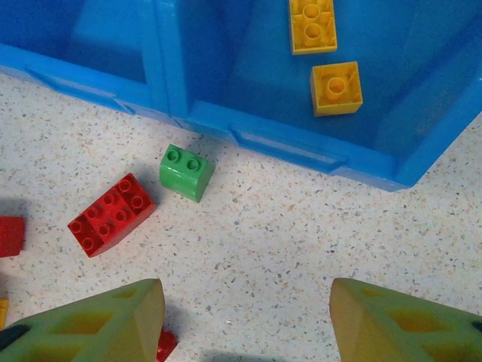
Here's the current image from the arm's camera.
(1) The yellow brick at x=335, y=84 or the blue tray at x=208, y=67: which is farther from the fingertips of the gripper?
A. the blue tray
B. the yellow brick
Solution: B
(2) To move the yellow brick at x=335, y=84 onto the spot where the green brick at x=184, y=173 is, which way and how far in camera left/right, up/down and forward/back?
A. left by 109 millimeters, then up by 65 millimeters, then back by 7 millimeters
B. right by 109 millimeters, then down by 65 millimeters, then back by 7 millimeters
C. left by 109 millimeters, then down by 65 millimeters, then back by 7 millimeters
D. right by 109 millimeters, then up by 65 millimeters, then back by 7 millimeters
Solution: C
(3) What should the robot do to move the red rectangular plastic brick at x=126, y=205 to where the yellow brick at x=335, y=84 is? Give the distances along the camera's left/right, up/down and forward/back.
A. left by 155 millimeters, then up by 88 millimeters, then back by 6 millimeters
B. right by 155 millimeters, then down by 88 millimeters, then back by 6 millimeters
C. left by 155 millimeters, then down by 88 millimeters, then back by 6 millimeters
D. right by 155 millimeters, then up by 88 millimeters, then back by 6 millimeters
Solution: D
